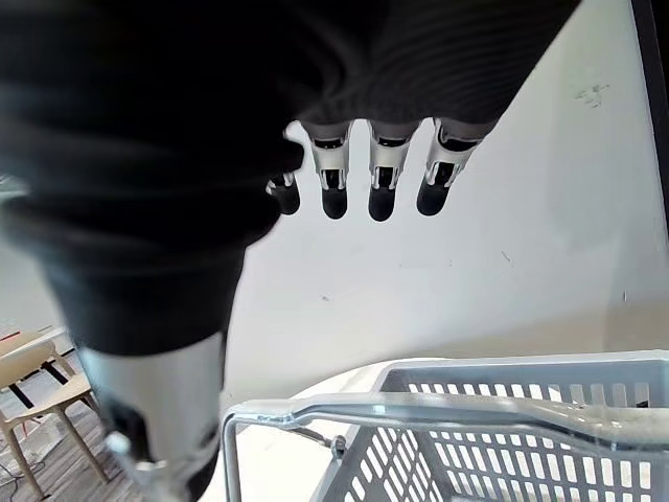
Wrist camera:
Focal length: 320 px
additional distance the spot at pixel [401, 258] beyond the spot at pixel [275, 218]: 21 inches
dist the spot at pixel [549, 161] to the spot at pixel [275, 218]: 22 inches
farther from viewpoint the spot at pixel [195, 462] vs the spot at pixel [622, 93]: the spot at pixel [622, 93]
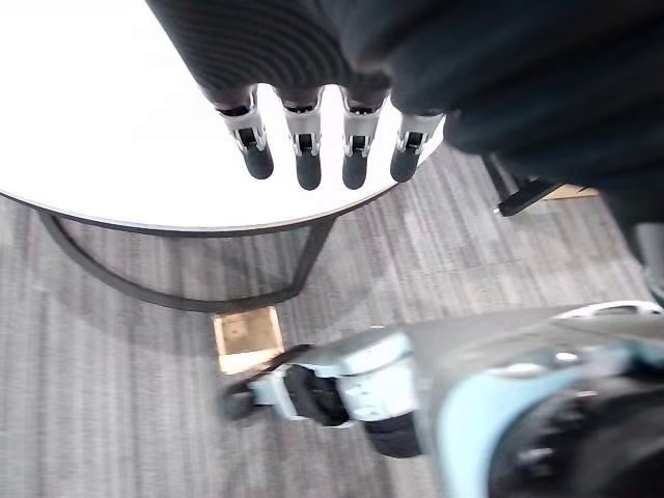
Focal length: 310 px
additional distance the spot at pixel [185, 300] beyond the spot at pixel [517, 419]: 23 inches
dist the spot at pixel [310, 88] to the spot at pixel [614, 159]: 3 inches
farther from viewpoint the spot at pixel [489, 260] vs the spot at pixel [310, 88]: the spot at pixel [489, 260]
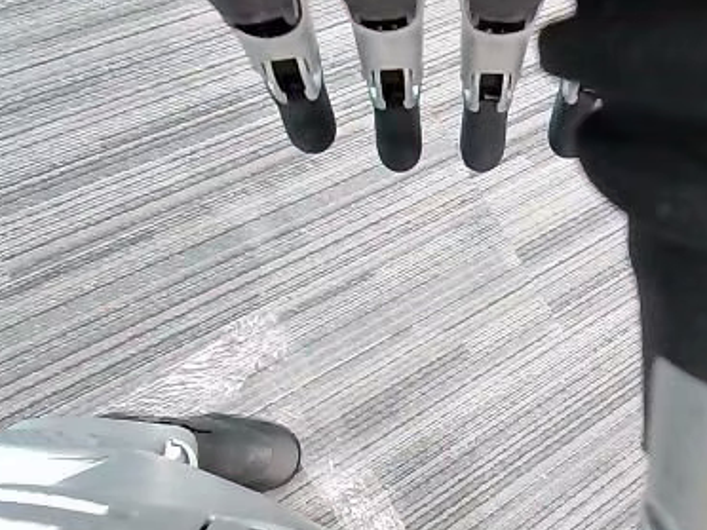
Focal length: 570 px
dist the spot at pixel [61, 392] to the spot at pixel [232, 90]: 12 inches
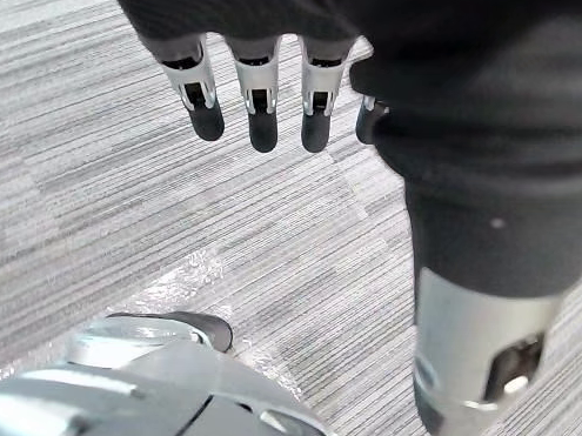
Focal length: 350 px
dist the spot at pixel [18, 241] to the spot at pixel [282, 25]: 21 inches
